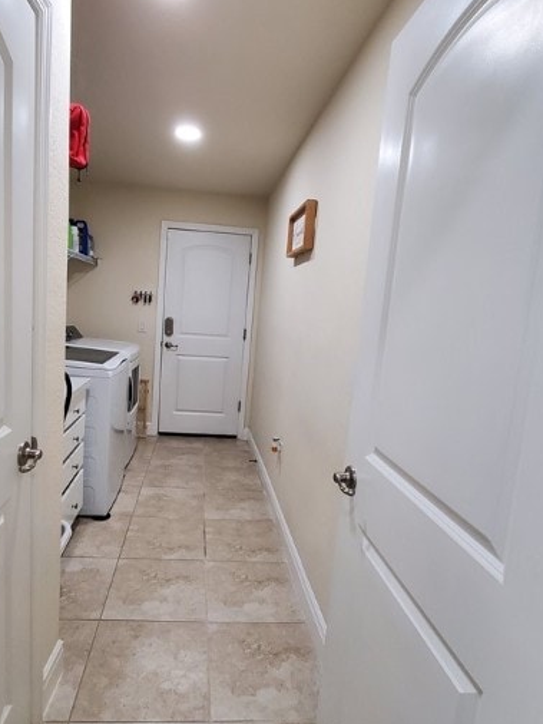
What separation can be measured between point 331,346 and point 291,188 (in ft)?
5.03

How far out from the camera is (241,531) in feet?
8.00

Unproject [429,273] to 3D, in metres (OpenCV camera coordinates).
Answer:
(0.29, -0.17, 0.80)

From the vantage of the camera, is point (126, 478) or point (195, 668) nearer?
point (195, 668)

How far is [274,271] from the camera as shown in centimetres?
327

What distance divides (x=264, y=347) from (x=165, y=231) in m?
1.46

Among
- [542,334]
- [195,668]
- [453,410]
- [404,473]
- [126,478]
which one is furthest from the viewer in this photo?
[126,478]

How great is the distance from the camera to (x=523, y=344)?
577 mm

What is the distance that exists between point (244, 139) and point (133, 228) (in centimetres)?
160

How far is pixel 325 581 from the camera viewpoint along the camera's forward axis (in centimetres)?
160

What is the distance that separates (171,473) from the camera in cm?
314

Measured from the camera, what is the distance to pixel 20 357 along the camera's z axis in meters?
0.94

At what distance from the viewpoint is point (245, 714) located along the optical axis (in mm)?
1322

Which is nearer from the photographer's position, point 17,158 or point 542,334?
point 542,334

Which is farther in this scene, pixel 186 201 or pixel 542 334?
pixel 186 201

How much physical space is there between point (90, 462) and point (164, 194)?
8.42 ft

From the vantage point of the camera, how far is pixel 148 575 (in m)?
1.92

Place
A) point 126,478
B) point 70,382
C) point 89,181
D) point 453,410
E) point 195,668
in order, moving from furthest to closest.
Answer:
point 89,181 > point 126,478 > point 70,382 > point 195,668 > point 453,410

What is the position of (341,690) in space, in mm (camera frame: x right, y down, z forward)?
(169, 834, 1046)

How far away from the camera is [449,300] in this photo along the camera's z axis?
0.73 meters

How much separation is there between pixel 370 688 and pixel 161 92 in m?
2.45

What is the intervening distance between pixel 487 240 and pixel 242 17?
1.39 m

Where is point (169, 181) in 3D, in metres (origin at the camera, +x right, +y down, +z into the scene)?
(-0.92, -1.58, 3.46)
